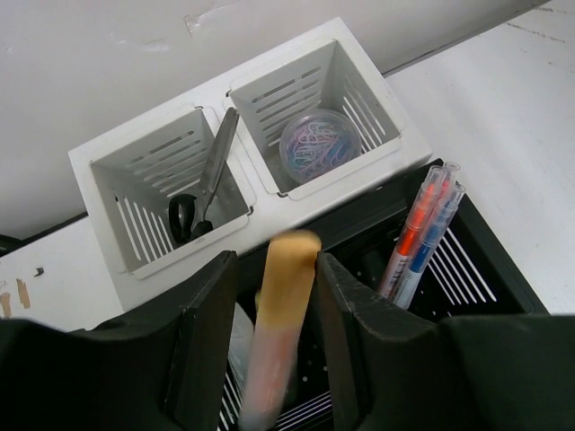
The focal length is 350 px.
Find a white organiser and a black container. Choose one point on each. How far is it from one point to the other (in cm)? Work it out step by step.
White organiser: at (148, 161), depth ≈ 23.3 cm
Black container: at (472, 277), depth ≈ 19.5 cm
Difference in the image plane ≈ 20.8 cm
Depth difference = 23.3 - 19.5 = 3.8 cm
Total distance = √(difference in the image plane² + depth difference²) = √(20.8² + 3.8²) = 21.1 cm
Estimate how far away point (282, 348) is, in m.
0.172
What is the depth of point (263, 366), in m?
0.173
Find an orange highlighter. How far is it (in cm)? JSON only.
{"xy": [429, 190], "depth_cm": 16.9}
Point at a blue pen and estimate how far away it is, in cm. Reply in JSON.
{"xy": [446, 208], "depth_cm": 16.9}
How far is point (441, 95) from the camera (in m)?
0.338
